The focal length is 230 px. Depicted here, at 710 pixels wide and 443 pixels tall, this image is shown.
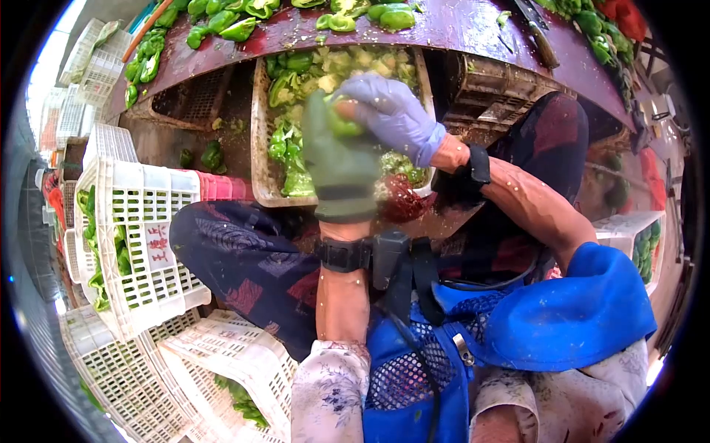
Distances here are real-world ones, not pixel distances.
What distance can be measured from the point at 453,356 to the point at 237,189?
691 mm

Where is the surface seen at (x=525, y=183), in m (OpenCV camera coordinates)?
(0.189, -0.026, 0.196)

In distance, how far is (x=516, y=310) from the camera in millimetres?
120

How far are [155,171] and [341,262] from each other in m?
0.46

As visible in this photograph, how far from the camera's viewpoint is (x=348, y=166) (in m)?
0.22

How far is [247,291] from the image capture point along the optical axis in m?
0.27

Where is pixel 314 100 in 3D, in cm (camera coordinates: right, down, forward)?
(-4.1, -11.3, 21.9)

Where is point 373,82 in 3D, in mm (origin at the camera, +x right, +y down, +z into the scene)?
(21, -128, 206)

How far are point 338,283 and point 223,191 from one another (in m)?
0.49

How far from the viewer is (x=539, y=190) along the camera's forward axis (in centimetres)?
18.9

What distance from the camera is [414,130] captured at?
21.4 centimetres

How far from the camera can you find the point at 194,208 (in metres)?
0.28

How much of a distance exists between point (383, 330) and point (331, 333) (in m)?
0.07

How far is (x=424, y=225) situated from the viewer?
0.65 metres

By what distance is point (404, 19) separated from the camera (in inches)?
10.79

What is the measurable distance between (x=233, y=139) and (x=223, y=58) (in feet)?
1.44

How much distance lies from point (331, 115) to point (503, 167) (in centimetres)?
19.8

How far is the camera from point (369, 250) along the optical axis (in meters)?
0.23
